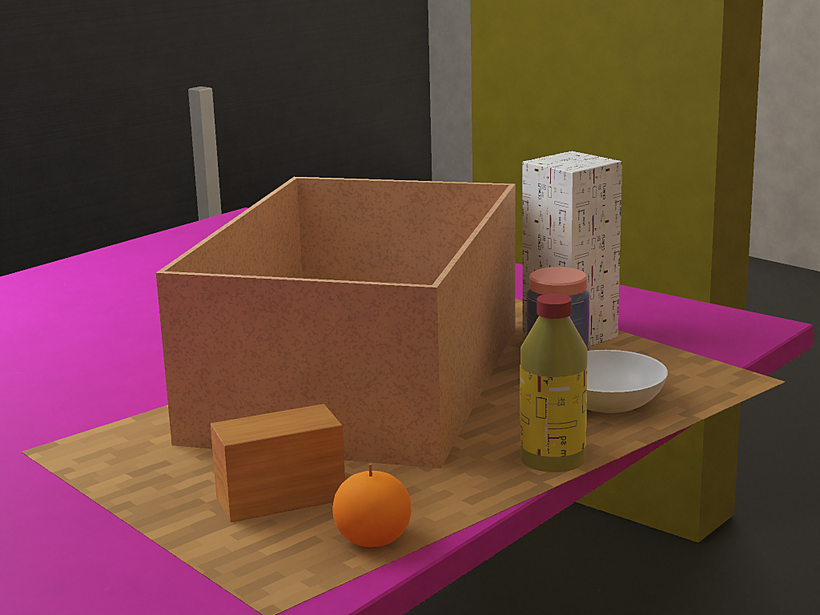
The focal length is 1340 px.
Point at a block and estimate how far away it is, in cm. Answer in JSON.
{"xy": [277, 461], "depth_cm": 110.6}
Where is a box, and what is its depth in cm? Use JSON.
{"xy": [575, 229], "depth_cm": 141.6}
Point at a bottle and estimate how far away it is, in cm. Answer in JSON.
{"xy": [553, 389], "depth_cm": 115.5}
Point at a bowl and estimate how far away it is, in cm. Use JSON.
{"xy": [621, 377], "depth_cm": 135.5}
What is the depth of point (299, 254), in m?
1.57
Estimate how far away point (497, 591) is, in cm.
252.6
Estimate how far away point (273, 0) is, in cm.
483.4
